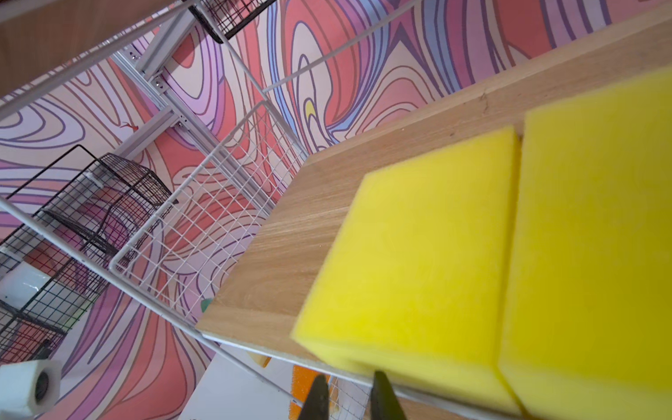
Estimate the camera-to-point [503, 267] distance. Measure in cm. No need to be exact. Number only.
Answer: 7
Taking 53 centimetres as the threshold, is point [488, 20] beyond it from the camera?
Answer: no
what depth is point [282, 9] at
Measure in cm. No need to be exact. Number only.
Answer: 46
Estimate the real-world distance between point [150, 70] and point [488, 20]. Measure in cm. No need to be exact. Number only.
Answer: 61
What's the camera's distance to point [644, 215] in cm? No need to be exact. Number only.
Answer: 6
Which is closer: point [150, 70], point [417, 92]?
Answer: point [417, 92]
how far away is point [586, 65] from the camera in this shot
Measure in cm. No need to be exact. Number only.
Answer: 14
